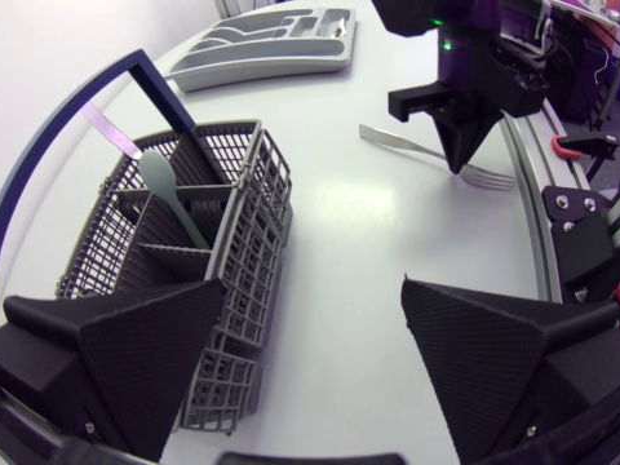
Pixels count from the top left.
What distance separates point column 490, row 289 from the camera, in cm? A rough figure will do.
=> 22 cm
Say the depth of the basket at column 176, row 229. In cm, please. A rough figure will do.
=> 22 cm
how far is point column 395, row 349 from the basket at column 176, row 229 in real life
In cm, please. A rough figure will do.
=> 20 cm
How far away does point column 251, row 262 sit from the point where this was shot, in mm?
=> 202 mm
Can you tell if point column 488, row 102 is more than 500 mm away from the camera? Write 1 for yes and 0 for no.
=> 0
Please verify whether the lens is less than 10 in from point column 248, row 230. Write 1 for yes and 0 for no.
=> 1
